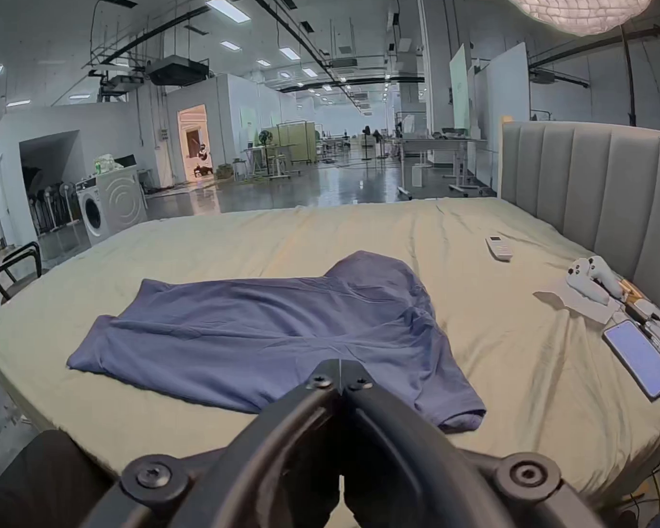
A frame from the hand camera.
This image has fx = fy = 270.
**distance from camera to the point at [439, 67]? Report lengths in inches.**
177.0 inches

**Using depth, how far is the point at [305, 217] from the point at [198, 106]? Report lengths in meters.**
7.388 meters

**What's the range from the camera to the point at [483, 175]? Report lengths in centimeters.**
341.1 centimeters

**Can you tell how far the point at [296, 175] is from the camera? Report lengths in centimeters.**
585.4 centimeters

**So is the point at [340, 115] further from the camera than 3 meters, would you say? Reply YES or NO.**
YES

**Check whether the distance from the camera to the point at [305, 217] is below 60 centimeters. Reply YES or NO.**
NO

